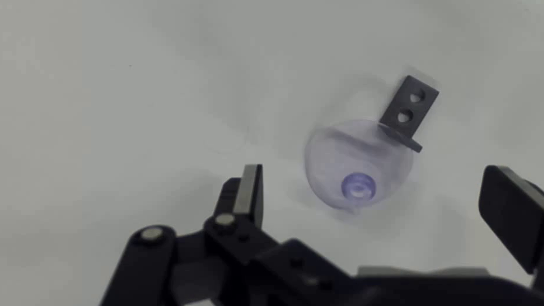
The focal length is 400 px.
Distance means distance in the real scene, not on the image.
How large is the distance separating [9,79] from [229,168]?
3.69 inches

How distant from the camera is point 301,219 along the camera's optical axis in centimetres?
18.3

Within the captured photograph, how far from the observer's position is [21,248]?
182 millimetres

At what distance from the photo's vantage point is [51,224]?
0.179 metres

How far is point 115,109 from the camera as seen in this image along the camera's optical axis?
0.167 m

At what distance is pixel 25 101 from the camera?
0.542 feet

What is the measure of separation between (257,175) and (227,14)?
0.066m

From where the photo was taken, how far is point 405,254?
0.623 ft

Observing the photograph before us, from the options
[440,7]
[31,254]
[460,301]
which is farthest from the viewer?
[31,254]

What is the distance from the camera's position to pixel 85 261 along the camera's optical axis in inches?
7.25

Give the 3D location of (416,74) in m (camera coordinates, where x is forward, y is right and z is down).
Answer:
(0.168, 0.062, -0.034)

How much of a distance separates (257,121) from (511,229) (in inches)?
4.06

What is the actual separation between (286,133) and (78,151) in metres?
0.087

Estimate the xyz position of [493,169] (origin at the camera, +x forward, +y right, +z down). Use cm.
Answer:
(15.0, 8.5, 0.6)

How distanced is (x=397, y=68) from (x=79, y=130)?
0.444 feet

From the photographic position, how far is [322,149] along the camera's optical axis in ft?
0.573

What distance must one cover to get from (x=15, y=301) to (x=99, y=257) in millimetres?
43

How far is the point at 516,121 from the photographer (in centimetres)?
17.4

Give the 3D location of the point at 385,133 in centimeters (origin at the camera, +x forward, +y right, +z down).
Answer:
(17.2, 5.0, -0.9)

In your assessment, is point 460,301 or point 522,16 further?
point 522,16

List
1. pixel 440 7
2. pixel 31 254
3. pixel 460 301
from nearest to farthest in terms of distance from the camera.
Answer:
pixel 460 301
pixel 440 7
pixel 31 254

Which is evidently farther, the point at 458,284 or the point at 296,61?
the point at 296,61

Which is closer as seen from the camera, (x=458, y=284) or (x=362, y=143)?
(x=458, y=284)
